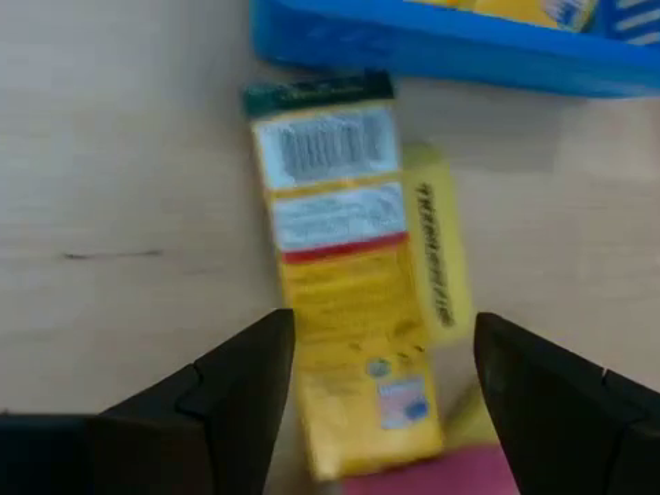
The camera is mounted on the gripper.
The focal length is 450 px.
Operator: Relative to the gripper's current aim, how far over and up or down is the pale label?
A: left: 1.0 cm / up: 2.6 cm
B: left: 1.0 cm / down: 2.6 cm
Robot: A
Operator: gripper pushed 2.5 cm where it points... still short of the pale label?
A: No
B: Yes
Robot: A
